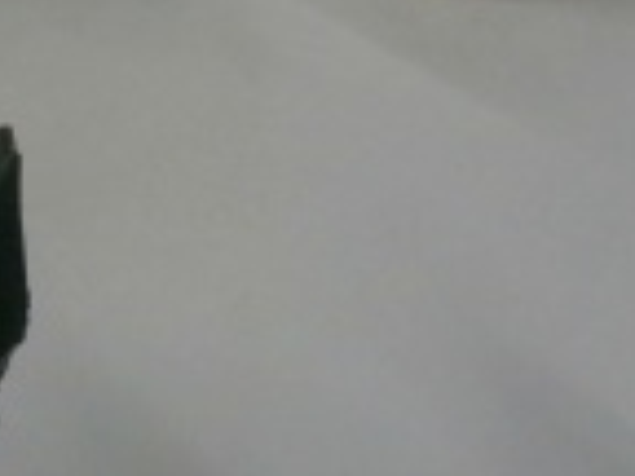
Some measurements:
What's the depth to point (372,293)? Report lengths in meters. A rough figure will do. It's 0.21 meters away.
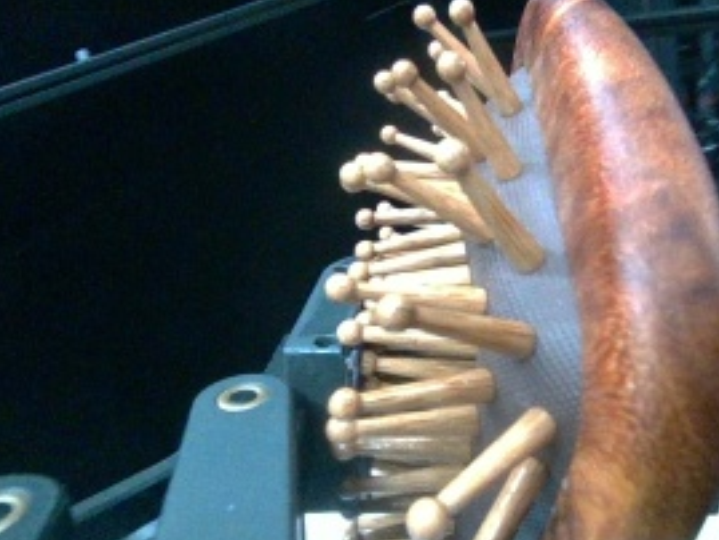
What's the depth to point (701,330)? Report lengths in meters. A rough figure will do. It's 0.05 meters away.
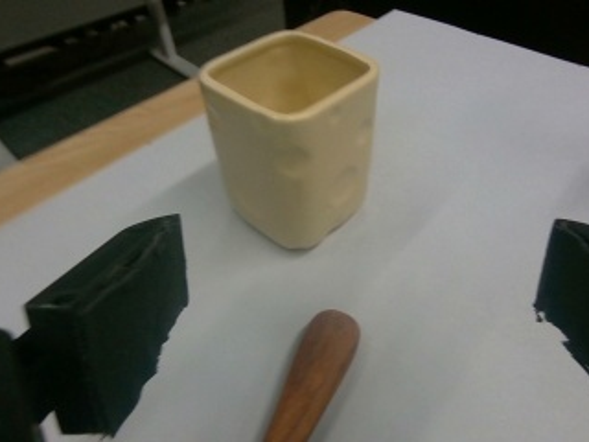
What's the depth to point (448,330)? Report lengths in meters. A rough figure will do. It's 0.23 meters away.
